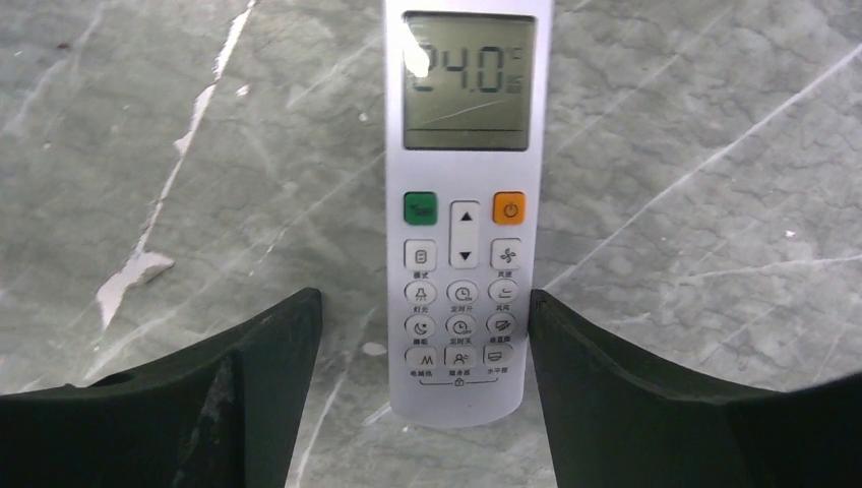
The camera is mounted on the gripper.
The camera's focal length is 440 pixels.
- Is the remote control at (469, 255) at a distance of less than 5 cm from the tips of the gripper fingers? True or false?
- True.
